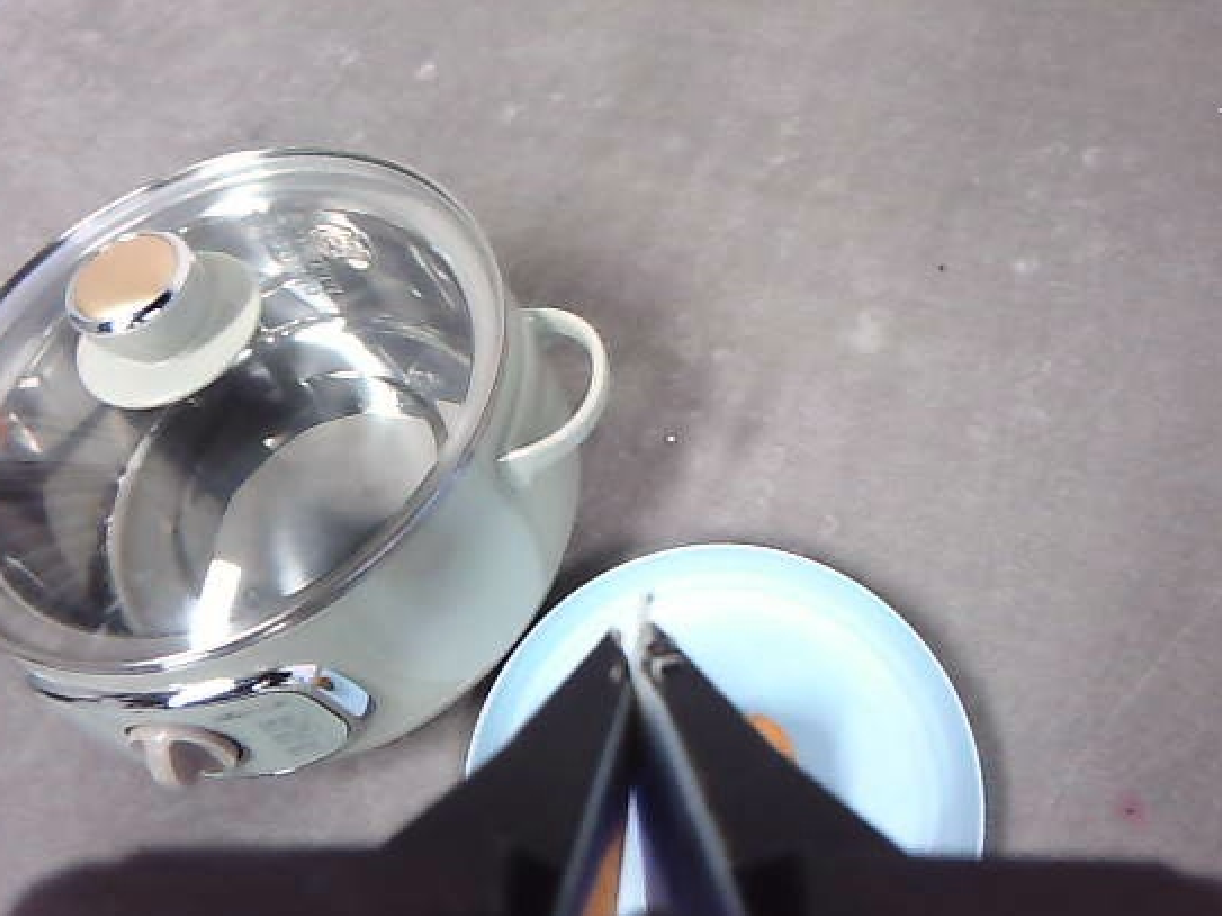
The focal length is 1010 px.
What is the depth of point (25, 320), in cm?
42.7
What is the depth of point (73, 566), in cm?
43.4
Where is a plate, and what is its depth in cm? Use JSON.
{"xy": [842, 665], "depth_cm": 42.5}
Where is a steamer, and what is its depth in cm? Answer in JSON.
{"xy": [541, 521], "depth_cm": 41.3}
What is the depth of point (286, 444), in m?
0.528
